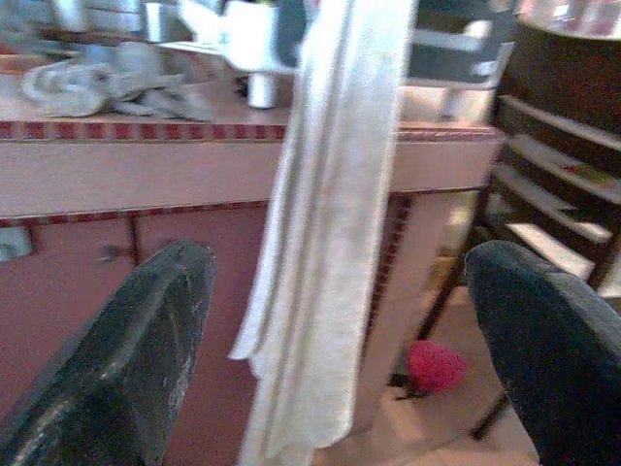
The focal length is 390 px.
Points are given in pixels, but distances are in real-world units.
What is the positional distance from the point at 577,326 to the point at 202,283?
0.073 metres

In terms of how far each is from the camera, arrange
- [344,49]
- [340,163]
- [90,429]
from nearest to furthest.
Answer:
[90,429] < [344,49] < [340,163]

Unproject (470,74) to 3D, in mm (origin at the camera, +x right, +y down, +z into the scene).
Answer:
(196, -188, 477)

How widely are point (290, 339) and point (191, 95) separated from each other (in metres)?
0.309

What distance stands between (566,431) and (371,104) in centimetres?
31.9

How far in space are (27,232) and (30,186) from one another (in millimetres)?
81

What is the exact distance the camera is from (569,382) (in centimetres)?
6.4

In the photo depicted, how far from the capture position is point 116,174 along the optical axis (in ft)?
1.114

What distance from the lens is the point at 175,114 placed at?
13.87 inches

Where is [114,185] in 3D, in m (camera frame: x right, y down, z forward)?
(-0.173, -0.037, 0.344)

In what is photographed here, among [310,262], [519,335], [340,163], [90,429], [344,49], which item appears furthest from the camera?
[310,262]

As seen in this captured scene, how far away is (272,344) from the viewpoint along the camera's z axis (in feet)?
1.628

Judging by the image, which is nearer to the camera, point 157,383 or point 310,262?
point 157,383

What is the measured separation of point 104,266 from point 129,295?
1.355 feet

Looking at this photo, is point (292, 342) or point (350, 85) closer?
point (350, 85)

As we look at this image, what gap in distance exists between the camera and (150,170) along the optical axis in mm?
350

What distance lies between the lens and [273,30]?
14.02 inches

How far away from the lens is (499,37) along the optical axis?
0.446 m

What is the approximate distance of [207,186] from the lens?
0.383 meters

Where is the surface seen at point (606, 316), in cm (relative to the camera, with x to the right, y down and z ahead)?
(4.9, 1.5, 6.4)

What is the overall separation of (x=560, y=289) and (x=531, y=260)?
12 mm

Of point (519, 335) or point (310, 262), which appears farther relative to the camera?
point (310, 262)

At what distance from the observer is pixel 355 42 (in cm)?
32.5
